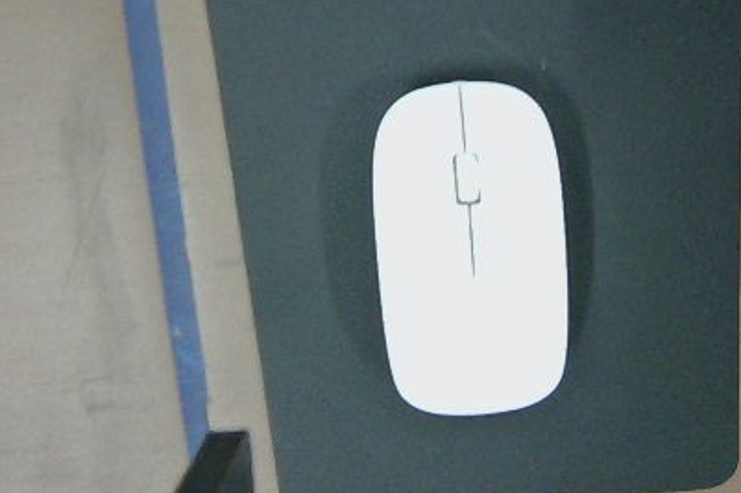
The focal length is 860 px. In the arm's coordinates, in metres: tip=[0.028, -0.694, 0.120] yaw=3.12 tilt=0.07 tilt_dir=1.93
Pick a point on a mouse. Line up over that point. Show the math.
Mouse: at (468, 205)
Where the gripper would land: (475, 267)
Gap right in the picture ≈ -0.002 m
Gap up in the picture ≈ 0.019 m
Picture right, in the arm's axes = (cos(yaw), sin(yaw)) = (cos(3.12), sin(3.12)) = (-1.000, 0.022)
Picture up, in the arm's axes = (-sin(yaw), cos(yaw)) = (-0.022, -1.000)
Move = gap right × picture right + gap up × picture up = -0.002 × (-1.000, 0.022) + 0.019 × (-0.022, -1.000) = (0.002, -0.019) m
Goal = tip + move = (0.028, -0.694) + (0.002, -0.019) = (0.030, -0.713) m
Length of the move = √(0.002² + (-0.019)²) = 0.019 m
Lined up already (within 0.02 m)? 0.019 < 0.02, so yes
